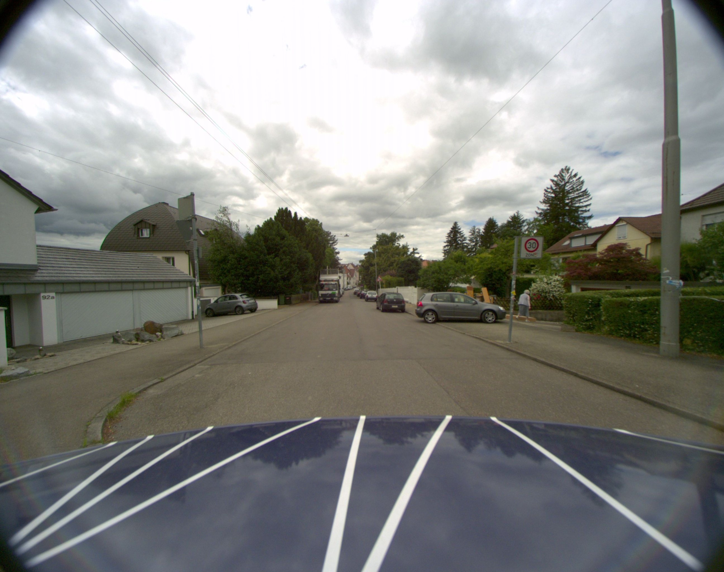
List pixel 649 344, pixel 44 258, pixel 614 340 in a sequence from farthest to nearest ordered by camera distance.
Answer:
pixel 44 258 > pixel 614 340 > pixel 649 344

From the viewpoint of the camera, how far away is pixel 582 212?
55489 mm

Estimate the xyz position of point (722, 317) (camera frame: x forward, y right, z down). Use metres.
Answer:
(5.14, 7.26, 0.59)

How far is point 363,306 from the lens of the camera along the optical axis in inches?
937

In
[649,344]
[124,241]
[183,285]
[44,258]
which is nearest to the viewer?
[649,344]

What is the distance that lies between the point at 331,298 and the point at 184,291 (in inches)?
616

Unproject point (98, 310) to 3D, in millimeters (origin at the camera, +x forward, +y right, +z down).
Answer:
(11960, -12476, 1037)

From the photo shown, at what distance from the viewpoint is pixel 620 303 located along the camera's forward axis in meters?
7.21

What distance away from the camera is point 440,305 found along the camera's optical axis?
11954mm

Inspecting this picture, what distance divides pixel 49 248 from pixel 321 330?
14.7 meters

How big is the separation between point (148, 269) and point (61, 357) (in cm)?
923

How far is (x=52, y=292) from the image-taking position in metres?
10.4

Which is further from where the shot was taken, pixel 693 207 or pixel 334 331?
pixel 693 207

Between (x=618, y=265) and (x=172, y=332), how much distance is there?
2192 cm

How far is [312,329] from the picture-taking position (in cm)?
1079

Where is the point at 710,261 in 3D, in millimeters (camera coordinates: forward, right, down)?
(14067, 19199, -1518)

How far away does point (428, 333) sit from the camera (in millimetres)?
9510

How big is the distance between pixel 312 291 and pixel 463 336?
33669mm

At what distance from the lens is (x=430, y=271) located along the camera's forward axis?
20592 mm

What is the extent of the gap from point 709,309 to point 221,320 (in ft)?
61.9

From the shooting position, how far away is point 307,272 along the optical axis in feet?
83.2

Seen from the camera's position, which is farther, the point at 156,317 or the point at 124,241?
the point at 124,241

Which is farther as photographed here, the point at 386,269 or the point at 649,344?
the point at 386,269
